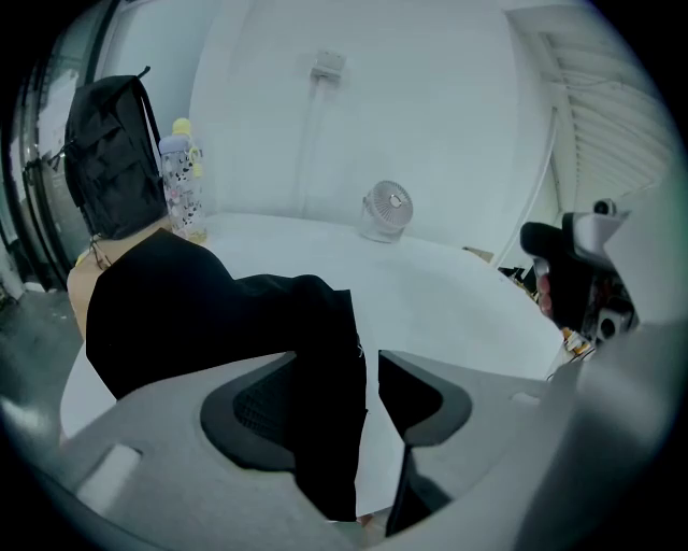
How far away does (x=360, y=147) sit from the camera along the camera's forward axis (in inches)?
18.22

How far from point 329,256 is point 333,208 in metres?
0.297

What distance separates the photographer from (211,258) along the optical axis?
0.156 m

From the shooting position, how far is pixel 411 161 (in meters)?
0.527

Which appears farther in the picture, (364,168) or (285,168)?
(364,168)

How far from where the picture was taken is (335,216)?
0.588m

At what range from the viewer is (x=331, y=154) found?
0.457 meters

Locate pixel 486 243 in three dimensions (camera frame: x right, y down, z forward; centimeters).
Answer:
(116.6, -23.0, 102.3)

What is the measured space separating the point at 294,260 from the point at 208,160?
425 millimetres

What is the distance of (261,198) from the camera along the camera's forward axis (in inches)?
18.71

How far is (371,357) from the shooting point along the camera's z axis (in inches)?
6.83

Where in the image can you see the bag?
[203, 312]

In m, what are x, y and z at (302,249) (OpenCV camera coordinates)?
(-0.081, -0.052, 0.348)

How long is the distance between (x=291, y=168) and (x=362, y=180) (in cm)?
24.7

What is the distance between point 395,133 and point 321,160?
28.2cm

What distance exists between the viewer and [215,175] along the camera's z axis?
37.5 centimetres

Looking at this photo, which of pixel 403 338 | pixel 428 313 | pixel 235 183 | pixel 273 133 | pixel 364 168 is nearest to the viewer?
pixel 403 338

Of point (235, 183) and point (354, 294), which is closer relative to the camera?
point (354, 294)
